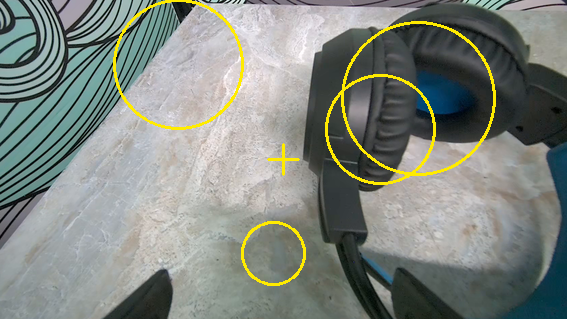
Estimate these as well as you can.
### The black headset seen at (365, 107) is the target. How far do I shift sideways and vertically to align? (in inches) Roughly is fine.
right: 2, up: 2

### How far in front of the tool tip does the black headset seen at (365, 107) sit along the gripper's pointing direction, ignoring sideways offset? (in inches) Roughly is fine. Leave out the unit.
2

